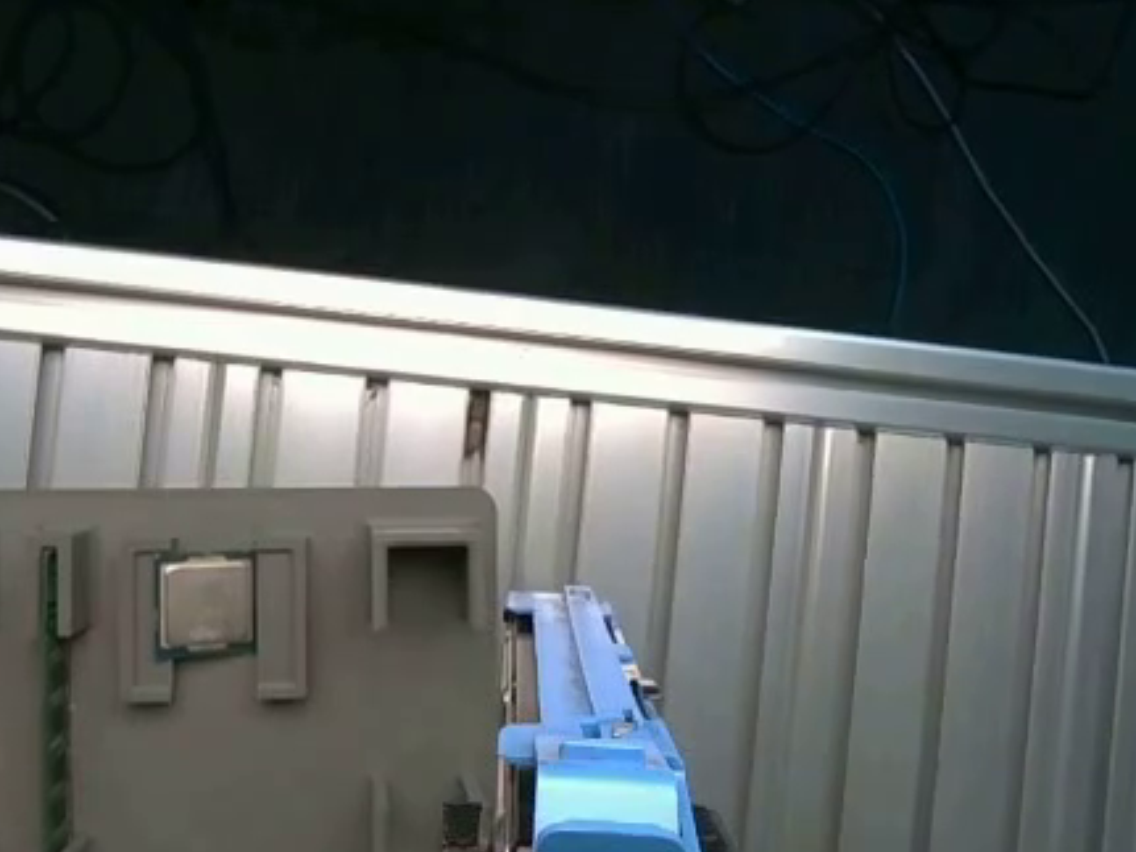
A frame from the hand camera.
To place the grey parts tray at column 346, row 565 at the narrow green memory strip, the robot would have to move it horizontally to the left in the image.
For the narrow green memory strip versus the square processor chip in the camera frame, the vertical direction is down.
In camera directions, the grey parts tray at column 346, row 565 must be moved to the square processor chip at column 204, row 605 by 4.9 cm to the left, 1.3 cm down and 1.5 cm back.
